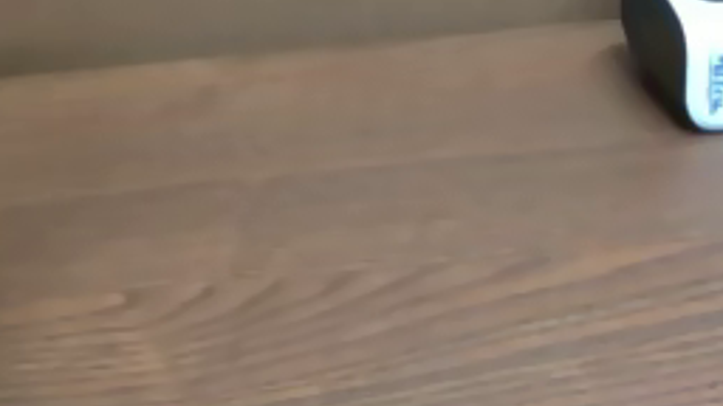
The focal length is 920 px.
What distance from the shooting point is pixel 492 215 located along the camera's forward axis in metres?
0.439

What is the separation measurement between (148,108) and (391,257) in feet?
0.723

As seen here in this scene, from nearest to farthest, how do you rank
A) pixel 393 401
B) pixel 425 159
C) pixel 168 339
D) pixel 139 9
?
pixel 393 401 < pixel 168 339 < pixel 425 159 < pixel 139 9

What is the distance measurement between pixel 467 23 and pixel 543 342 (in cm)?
32.2

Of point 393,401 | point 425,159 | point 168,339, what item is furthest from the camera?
point 425,159

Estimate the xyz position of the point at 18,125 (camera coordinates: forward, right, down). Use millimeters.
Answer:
(550, -213, -48)

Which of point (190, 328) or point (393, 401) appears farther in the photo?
point (190, 328)

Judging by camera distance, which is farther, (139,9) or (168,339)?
(139,9)

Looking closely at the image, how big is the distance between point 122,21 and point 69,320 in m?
0.290

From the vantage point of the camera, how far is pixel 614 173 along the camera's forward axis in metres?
0.464

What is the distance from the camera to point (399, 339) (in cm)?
36.8

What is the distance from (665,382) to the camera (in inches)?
13.51

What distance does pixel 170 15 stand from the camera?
2.021 ft

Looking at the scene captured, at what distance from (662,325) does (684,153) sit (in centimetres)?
13.7

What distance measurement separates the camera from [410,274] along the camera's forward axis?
0.404 metres

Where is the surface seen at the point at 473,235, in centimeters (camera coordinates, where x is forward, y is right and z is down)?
(42.6, 5.0, 1.4)

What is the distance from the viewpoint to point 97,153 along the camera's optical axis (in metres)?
0.512

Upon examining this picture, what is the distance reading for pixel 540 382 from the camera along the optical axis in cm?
34.6

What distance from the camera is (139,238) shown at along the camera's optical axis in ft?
1.436

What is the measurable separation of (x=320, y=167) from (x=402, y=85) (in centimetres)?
10.5

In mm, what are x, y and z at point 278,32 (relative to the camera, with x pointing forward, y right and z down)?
(627, -58, -118)

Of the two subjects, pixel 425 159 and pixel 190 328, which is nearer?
pixel 190 328

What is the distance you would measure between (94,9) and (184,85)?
3.66 inches
